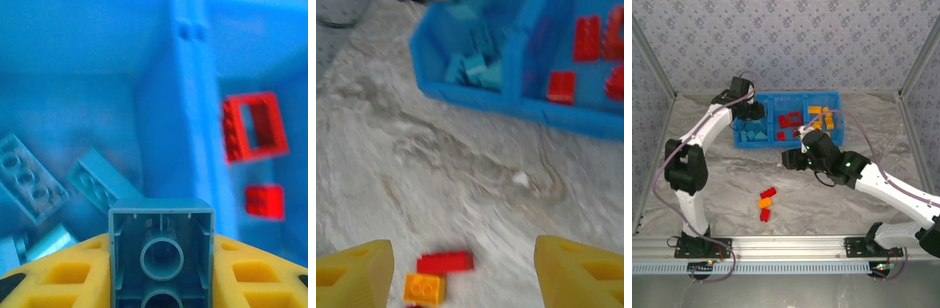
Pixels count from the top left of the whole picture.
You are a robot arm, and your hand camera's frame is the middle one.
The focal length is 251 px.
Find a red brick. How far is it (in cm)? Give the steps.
Position in the image: (444, 262)
Edge pixels: (417, 265), (473, 260)
Size in the image = sqrt((473 - 417)**2 + (265 - 260)**2) = 56 px
Physical size ~ 6.9 cm
Depth = focal length * physical size / size in the image = 251 * 6.9 / 56 = 30.9 cm
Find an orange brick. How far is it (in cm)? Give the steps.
Position in the image: (424, 288)
Edge pixels: (404, 288), (445, 291)
Size in the image = sqrt((445 - 404)**2 + (291 - 288)**2) = 41 px
Physical size ~ 5.1 cm
Depth = focal length * physical size / size in the image = 251 * 5.1 / 41 = 31.2 cm
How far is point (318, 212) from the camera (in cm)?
43.6
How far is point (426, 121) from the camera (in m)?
0.422
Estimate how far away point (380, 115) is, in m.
0.469
